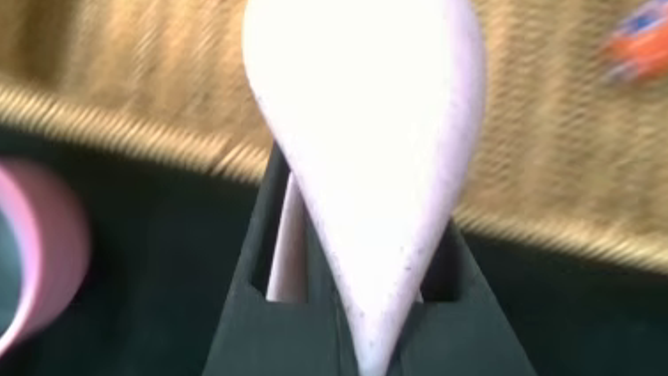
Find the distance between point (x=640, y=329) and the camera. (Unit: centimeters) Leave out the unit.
26.1

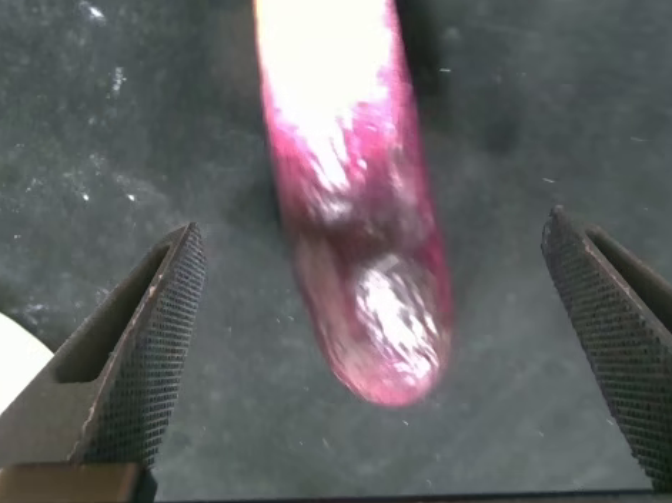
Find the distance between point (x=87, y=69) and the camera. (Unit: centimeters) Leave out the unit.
11.5

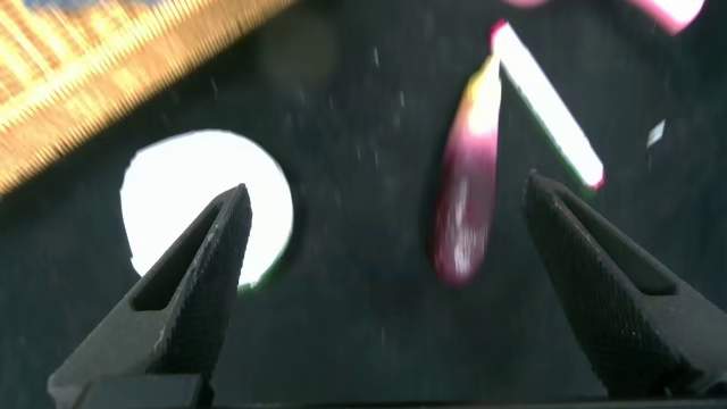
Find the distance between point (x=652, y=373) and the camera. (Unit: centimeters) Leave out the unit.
6.6

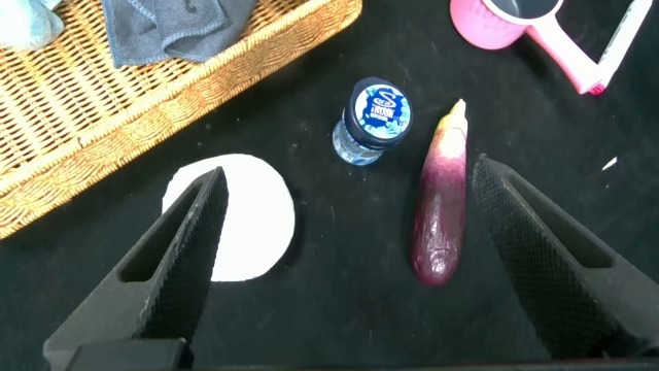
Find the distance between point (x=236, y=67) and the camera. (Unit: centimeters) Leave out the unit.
25.7

